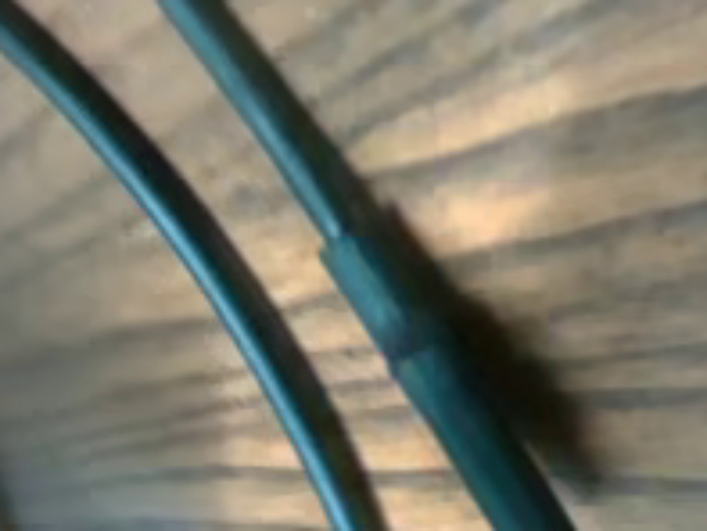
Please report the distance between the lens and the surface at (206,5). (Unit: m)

0.108 m

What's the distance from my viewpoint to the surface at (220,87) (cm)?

11.2 cm

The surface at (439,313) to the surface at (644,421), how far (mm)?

22 mm

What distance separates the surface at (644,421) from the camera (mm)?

103 mm

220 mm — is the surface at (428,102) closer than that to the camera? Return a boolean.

true

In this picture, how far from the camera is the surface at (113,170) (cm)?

13.0 cm

